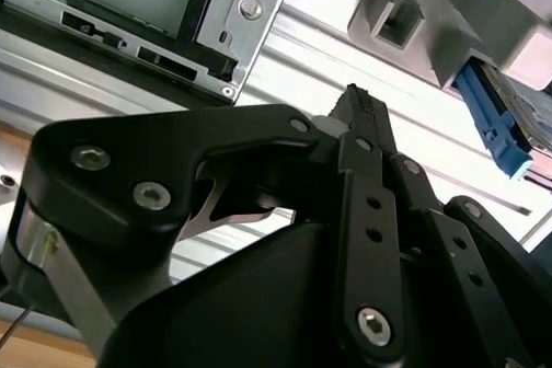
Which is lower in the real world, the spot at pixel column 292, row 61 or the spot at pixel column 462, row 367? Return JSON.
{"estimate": "spot at pixel column 292, row 61"}

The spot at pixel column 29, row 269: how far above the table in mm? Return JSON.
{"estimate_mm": 291}

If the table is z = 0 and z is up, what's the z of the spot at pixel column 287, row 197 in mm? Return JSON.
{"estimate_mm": 258}

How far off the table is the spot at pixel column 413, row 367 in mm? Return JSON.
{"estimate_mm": 306}

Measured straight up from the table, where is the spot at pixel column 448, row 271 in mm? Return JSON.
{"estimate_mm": 286}

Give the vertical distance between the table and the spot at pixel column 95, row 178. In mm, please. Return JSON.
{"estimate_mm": 287}

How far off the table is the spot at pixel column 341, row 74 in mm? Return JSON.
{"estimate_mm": 0}

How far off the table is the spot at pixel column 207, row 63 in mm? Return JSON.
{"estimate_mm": 164}

